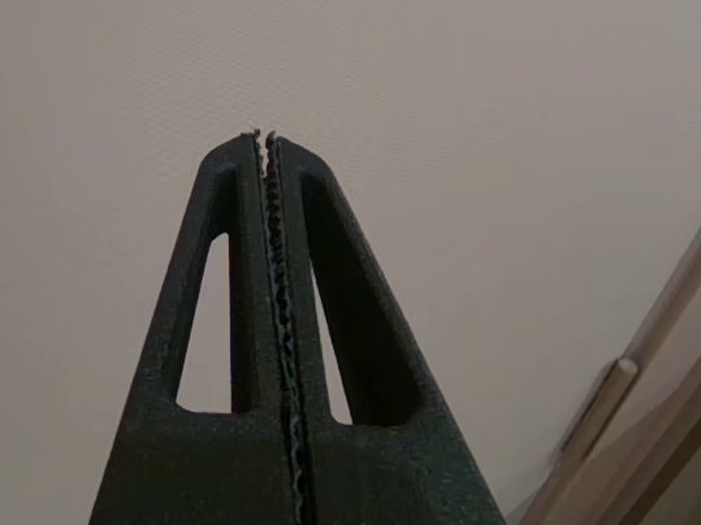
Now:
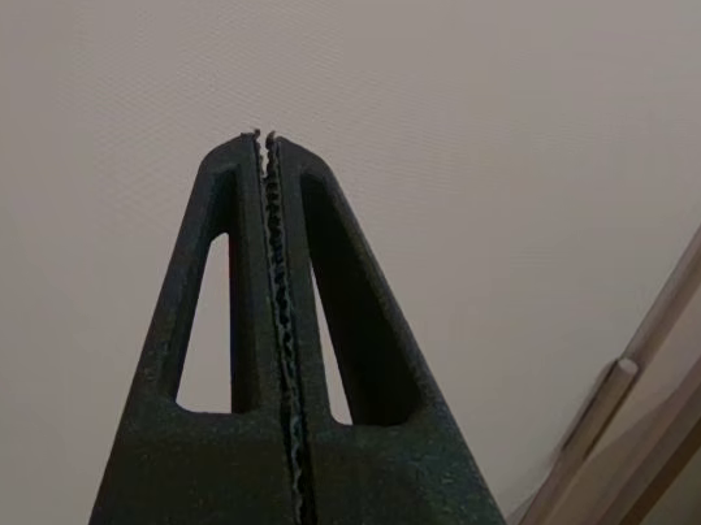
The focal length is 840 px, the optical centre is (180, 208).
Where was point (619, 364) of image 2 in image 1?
[619, 364]
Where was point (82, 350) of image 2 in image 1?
[84, 345]
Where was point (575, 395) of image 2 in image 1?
[575, 394]
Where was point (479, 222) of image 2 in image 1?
[480, 220]
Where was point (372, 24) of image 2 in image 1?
[374, 21]
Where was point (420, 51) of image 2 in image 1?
[422, 48]
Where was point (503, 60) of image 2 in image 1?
[505, 58]
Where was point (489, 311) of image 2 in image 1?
[490, 309]
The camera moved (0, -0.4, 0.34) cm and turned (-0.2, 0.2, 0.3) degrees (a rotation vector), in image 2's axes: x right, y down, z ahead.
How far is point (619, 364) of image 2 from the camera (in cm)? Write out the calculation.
Match in image 1: (619, 364)
Lens distortion: small
Without the rotation = (619, 364) rotated by (0.2, -0.2, -0.3) degrees = (616, 358)
Disparity in y = 358 - 364 = -6 px, too small to triangulate
Estimated depth ≈ 63.2 cm
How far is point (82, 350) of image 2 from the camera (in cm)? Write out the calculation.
Match in image 1: (84, 345)
Lens distortion: small
Without the rotation = (84, 345) rotated by (0.2, -0.2, -0.3) degrees = (82, 343)
Disparity in y = 343 - 350 = -7 px, too small to triangulate
Estimated depth ≈ 61.3 cm
